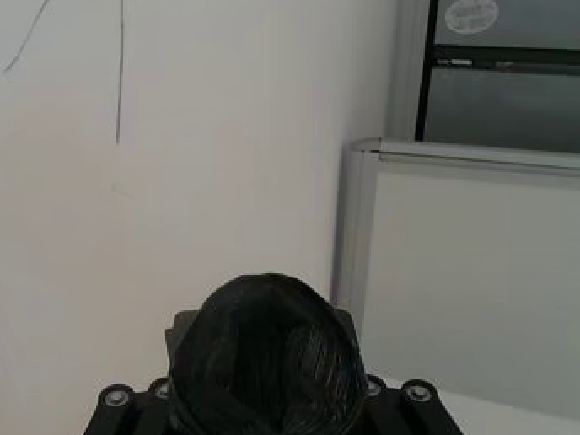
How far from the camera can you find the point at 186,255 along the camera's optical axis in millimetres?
412

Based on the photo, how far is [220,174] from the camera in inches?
17.63

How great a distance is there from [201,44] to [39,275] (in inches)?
7.23

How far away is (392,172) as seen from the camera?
0.720 m

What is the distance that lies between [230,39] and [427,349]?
0.441 meters

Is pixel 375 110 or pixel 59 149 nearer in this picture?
pixel 59 149

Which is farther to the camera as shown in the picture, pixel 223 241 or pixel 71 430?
pixel 223 241

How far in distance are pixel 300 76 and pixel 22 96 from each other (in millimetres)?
338

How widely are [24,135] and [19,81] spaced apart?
0.021 meters

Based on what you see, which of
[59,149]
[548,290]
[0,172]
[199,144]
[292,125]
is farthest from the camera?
[548,290]

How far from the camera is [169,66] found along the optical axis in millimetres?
370

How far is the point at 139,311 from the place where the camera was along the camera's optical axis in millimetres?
366

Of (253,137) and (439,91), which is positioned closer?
(253,137)

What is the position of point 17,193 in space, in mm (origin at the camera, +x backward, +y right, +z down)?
(-265, -111, -10)

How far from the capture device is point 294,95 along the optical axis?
565 mm

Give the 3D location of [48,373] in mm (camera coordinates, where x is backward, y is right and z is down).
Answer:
(-296, -112, 72)

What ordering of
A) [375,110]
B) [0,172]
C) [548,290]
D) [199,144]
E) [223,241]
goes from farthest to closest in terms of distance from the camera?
[375,110] → [548,290] → [223,241] → [199,144] → [0,172]

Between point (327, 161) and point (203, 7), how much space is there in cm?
30.5

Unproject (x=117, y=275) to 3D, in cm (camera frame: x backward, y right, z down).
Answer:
(-34.1, -9.1, 3.0)

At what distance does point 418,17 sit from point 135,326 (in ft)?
2.077

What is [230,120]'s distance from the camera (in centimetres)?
45.2

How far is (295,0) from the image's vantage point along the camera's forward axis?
1.784 ft

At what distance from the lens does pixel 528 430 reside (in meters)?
0.717
